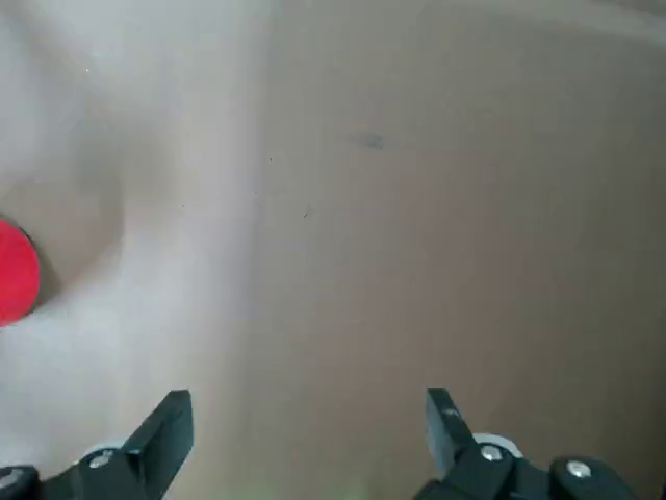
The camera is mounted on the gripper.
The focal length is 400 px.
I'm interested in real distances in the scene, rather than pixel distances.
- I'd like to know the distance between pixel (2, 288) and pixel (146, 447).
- roughly 60.1 centimeters
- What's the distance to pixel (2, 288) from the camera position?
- roughly 55.0 centimeters
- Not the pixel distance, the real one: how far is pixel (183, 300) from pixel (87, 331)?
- roughly 16.5 centimeters
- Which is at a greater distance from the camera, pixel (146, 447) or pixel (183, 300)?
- pixel (183, 300)
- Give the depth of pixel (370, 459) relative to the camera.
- roughly 69.5 centimeters
